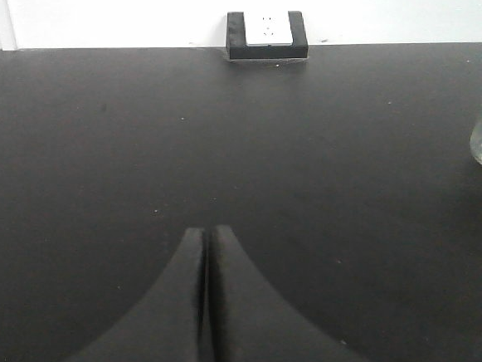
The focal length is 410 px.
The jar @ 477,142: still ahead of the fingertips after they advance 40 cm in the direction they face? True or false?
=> False.
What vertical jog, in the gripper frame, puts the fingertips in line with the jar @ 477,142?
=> Down by 7.6 cm.
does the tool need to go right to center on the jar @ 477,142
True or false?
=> True.
